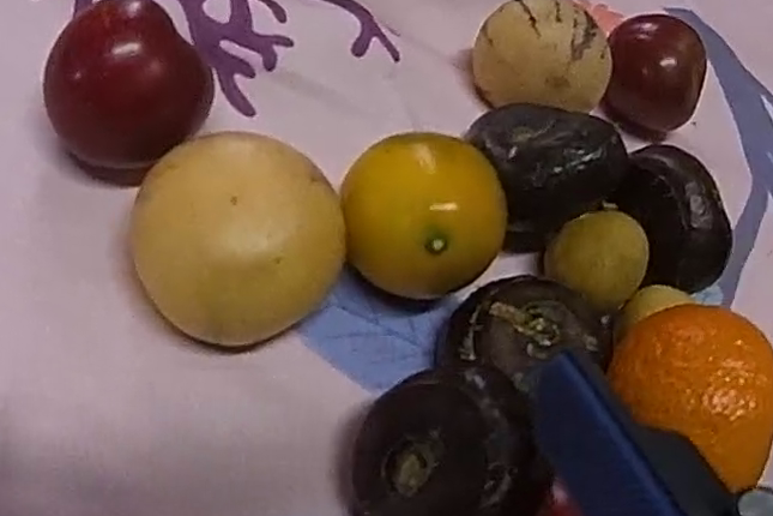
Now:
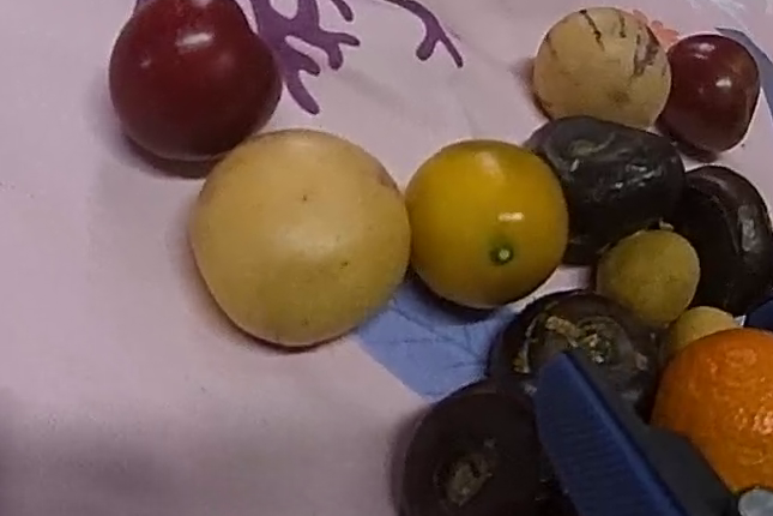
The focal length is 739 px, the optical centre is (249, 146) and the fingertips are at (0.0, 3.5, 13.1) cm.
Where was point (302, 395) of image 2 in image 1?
[245, 393]
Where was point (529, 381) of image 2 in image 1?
[472, 368]
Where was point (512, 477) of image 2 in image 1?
[459, 465]
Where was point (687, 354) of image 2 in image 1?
[634, 334]
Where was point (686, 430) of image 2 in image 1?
[644, 417]
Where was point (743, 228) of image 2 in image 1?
[691, 205]
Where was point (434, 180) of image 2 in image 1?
[368, 174]
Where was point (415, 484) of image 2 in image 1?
[364, 477]
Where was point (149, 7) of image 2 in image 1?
[78, 20]
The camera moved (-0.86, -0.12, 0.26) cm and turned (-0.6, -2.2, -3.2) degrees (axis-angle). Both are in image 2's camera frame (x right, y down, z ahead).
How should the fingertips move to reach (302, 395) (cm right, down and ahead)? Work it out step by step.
Match in image 1: (245, 393)
Lens distortion: small
With the camera's turn undone = (245, 393) rotated by (0.6, 2.2, 3.2) degrees = (260, 385)
Disparity in x = 260 - 302 = -42 px
Pixels from centre = 260 - 249 = 11 px
Depth = (focal length * move right - pixels from centre * move ahead) / disparity = (739 * (-0.86) - 11 * 0.26) / (-42) = (-635.54 - 2.86) / (-42) = -638.4 / (-42) = 15.2 cm
Right of the camera ≈ 1.1 cm
Down from the camera ≈ 5.3 cm
From the fingertips = (right, down, depth) - fingertips = (1.1, 5.3, 15.2) - (0.0, 3.5, 13.1) = (1.1, 1.8, 2.1) cm
If I closed now, would that point be between the fingertips? no
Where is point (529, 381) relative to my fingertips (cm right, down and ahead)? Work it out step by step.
Match in image 1: (472, 368)
Lens distortion: too large to triangulate
Depth ≈ 14.3 cm
Right of the camera ≈ 5.9 cm
Down from the camera ≈ 5.0 cm
From the fingertips = (right, down, depth) - fingertips = (5.9, 5.0, 14.3) - (0.0, 3.5, 13.1) = (5.9, 1.5, 1.2) cm
If I closed now, would that point be between the fingertips? no
